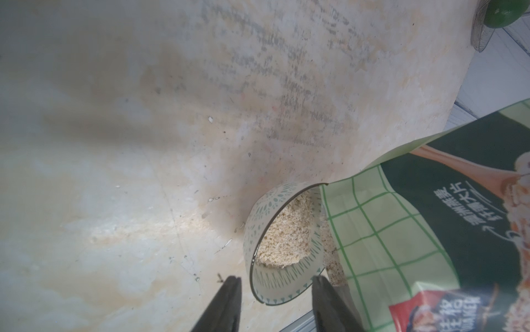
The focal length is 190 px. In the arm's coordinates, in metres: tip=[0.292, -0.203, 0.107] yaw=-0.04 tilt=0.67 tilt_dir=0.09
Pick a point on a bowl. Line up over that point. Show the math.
Bowl: at (277, 285)
Spot straight below the gripper: (204, 202)
Error right in the picture ≈ 0.044 m
Error up in the picture ≈ -0.083 m
Picture right, in the arm's axes = (cos(yaw), sin(yaw)) = (cos(-0.04), sin(-0.04)) = (0.999, -0.040)
Picture up, in the arm's axes = (-sin(yaw), cos(yaw)) = (0.040, 0.999)
Move = error right × picture right + error up × picture up = 0.044 × (0.999, -0.040) + (-0.083) × (0.040, 0.999) = (0.041, -0.085) m
Goal = tip + move = (0.292, -0.203) + (0.041, -0.085) = (0.333, -0.288) m
Distance to move = √(0.041² + (-0.085)²) = 0.094 m
Lined up before the move (within 0.02 m)? 0.094 ≥ 0.02, so no
